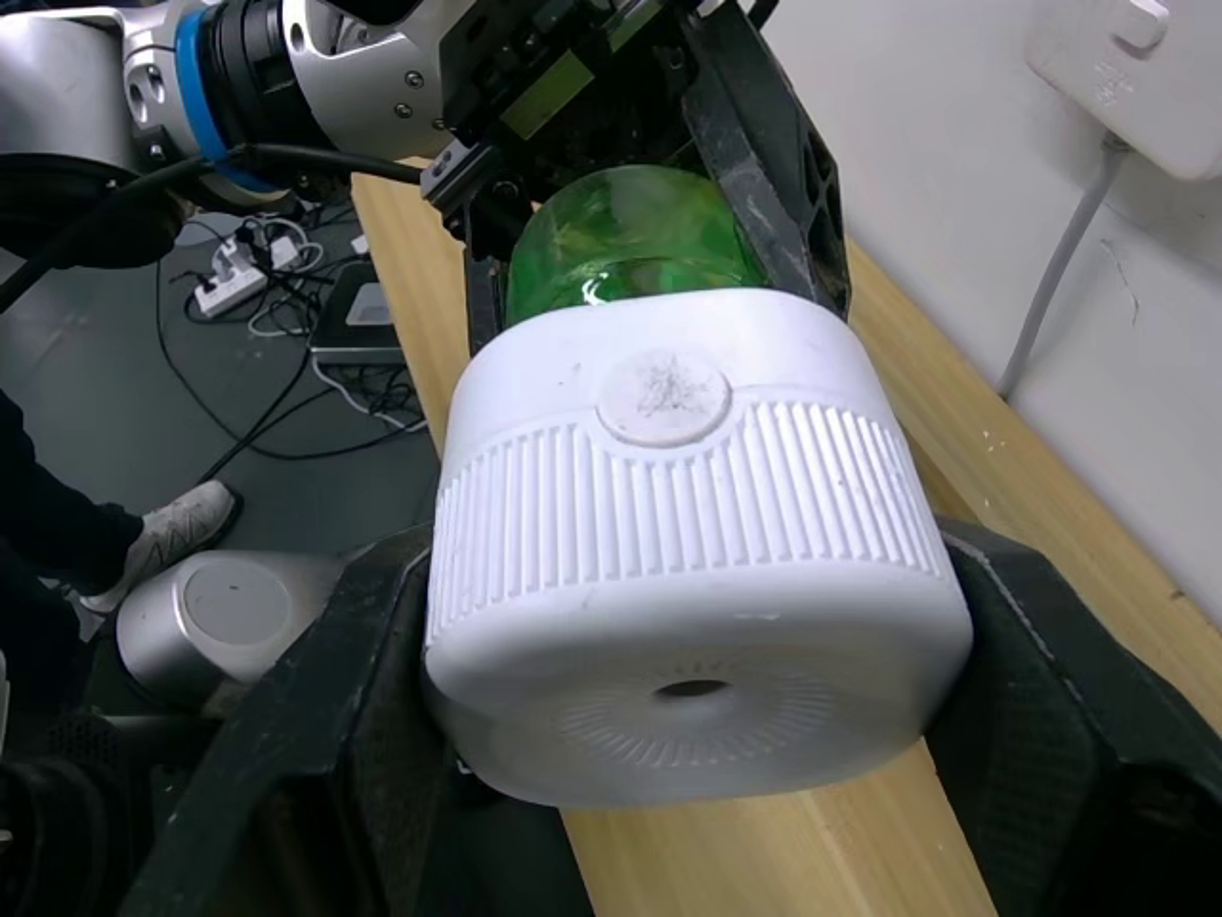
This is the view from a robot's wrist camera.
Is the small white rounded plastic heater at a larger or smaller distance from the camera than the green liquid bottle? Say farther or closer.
closer
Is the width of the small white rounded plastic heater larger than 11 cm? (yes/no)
no
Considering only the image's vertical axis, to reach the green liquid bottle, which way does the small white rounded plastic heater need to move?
up
